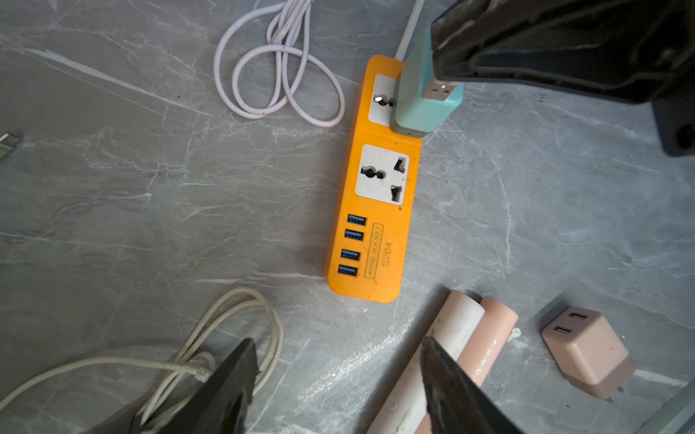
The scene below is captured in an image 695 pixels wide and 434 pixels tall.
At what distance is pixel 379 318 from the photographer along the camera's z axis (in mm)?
186

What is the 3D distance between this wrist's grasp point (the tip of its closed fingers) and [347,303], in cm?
9.0

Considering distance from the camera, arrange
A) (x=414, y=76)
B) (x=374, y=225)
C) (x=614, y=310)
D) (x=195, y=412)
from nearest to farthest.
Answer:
1. (x=195, y=412)
2. (x=414, y=76)
3. (x=374, y=225)
4. (x=614, y=310)

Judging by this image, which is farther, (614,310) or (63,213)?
(614,310)

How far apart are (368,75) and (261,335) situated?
0.186 metres

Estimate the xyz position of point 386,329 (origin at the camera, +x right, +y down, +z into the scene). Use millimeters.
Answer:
(35, 84, 186)

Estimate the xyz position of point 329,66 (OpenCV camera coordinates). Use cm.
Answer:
(-0.8, -11.3, 20.0)

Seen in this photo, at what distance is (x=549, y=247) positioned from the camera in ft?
0.689

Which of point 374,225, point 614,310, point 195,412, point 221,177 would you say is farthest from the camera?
point 614,310

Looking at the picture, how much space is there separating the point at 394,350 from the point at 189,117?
0.738ft

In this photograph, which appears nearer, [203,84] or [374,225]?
[374,225]

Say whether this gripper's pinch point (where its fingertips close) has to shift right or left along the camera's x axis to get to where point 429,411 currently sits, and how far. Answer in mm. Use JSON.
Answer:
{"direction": "right", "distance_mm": 33}

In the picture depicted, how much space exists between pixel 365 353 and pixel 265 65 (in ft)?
0.730

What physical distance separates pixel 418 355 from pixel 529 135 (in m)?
0.201

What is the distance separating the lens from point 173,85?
182 mm

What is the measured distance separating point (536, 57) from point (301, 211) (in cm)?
15.0

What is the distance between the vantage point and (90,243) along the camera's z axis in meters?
0.165

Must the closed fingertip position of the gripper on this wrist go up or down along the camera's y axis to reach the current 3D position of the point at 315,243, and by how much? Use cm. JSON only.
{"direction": "up", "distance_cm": 2.9}

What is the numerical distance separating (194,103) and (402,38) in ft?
0.582

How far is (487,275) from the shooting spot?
200 millimetres

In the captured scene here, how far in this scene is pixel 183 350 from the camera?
0.542ft

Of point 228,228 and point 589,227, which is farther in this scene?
point 589,227

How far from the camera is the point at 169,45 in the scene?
185 millimetres

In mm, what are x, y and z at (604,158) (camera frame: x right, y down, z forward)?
(246, -47, 226)

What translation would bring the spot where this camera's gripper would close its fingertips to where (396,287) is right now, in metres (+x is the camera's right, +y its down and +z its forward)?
(0.037, -0.005, 0.063)

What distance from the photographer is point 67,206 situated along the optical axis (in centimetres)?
16.5

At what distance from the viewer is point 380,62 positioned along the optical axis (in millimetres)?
169
